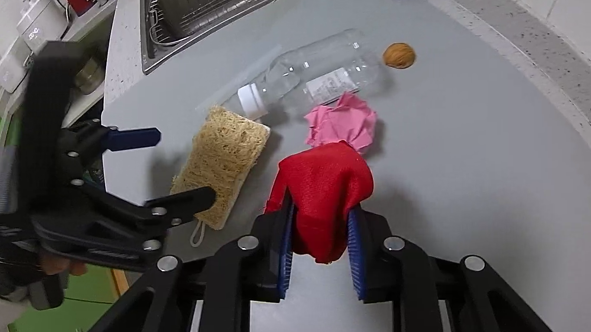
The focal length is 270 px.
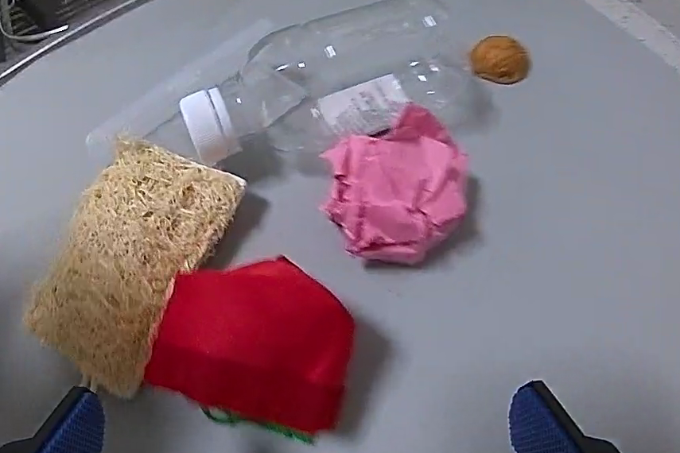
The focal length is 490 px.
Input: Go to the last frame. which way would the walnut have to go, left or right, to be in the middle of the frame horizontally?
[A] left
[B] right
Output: [A]
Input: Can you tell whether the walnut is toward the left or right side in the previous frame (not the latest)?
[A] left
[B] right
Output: [B]
